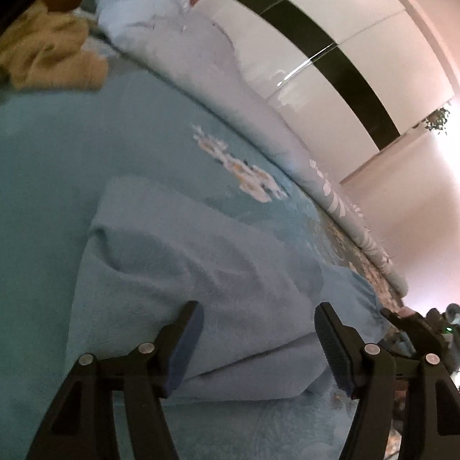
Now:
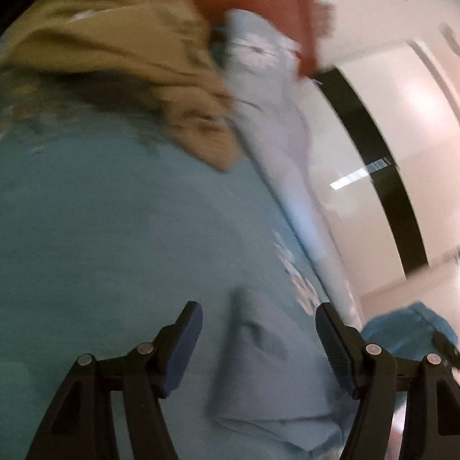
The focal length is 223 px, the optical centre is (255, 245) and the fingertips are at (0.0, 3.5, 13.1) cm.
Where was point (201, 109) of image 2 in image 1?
[40, 46]
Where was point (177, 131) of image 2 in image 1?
[24, 81]
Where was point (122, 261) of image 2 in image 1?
out of view
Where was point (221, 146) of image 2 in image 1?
[78, 67]
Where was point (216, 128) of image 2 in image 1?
[64, 54]
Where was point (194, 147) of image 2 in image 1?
[47, 83]
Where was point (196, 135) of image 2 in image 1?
[42, 72]
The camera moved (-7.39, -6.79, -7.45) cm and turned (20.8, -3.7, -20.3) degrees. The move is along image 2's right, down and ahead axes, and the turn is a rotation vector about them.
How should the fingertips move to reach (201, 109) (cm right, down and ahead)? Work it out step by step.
Match in image 1: (40, 46)
Lens distortion: too large to triangulate
Depth ≈ 23.8 cm
Right of the camera ≈ -6.9 cm
Down from the camera ≈ -17.4 cm
Offset = (right, down, depth) - fingertips = (-6.9, -17.4, 23.8) - (0.0, 3.5, 13.1) = (-6.9, -20.9, 10.7) cm
Between the fingers? no
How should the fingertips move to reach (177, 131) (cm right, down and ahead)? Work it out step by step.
Match in image 1: (24, 81)
Lens distortion: too large to triangulate
Depth ≈ 23.6 cm
Right of the camera ≈ -9.7 cm
Down from the camera ≈ -14.1 cm
Offset = (right, down, depth) - fingertips = (-9.7, -14.1, 23.6) - (0.0, 3.5, 13.1) = (-9.7, -17.6, 10.5) cm
Between the fingers? no
